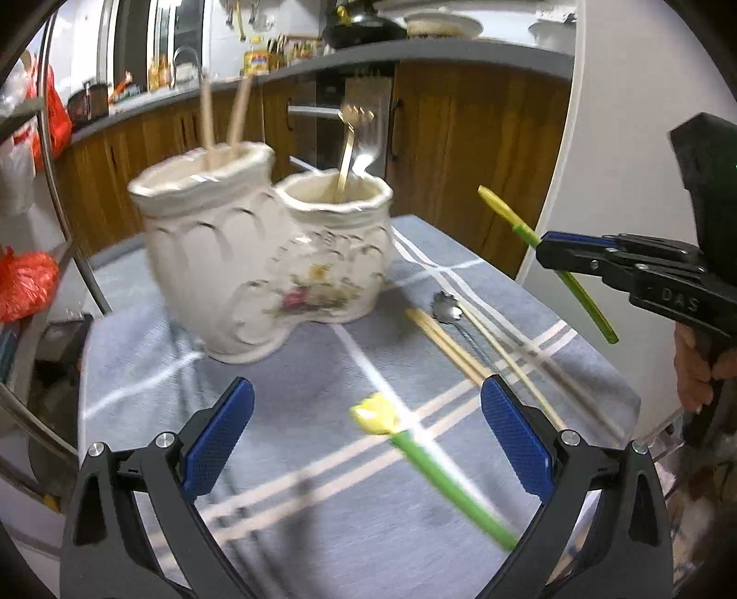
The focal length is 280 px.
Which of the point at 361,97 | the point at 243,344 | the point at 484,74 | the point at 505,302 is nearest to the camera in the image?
the point at 243,344

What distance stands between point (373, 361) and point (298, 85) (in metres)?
1.078

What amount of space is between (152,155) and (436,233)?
1.454 metres

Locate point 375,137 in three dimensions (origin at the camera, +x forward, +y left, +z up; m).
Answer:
(0.201, -0.008, 0.133)

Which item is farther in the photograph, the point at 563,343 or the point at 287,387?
the point at 563,343

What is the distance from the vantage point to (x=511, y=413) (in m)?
0.084

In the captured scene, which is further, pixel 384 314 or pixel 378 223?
pixel 384 314

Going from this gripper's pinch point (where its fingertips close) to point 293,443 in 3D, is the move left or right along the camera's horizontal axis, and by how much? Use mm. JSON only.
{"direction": "left", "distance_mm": 42}

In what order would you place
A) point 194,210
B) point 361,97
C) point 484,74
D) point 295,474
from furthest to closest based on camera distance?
point 361,97 > point 484,74 > point 295,474 > point 194,210

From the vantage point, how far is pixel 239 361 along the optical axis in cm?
18.5

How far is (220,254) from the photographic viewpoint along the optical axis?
12.4 cm

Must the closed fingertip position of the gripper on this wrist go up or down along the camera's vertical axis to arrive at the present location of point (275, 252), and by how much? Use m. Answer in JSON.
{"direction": "up", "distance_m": 0.062}

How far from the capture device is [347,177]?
0.206 m

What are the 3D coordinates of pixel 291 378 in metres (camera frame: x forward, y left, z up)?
(0.182, 0.050, -0.051)

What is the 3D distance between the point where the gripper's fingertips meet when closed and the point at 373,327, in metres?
0.092

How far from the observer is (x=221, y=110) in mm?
1052

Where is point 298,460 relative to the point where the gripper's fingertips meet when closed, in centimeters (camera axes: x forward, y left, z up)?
(1.0, 3.7, -5.5)

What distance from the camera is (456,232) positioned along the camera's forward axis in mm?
531

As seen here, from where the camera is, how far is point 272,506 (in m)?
0.117

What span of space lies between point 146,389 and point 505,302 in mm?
317

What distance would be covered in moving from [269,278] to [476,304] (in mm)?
182

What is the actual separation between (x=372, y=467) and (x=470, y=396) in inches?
3.24

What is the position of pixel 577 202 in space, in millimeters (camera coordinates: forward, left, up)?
(227, -229, 108)

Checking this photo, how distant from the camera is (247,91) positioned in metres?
0.136

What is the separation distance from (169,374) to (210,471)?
0.143 metres

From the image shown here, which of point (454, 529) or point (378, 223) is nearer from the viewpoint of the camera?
point (454, 529)

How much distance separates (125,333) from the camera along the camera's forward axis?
18.9 cm
